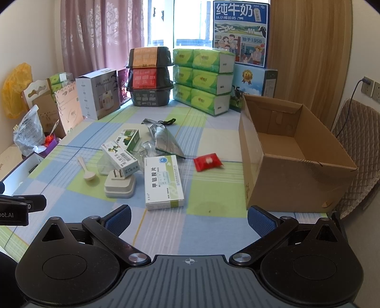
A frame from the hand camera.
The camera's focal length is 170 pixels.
The distance between the camera and the silver foil pouch at (164, 139) comes out to 43.6 cm.
distance from the white-green medicine box at (164, 181) to the beige spoon at (87, 171) is roughly 22.0 cm
The point at (167, 44) appears at a camera distance of 147.8 cm.
The distance separating the longer white carton at (119, 155) and the silver foil pouch at (164, 139) is roughly 11.9 cm.
Looking through the camera, the red packet at (207, 161) is about 42.2 cm away.
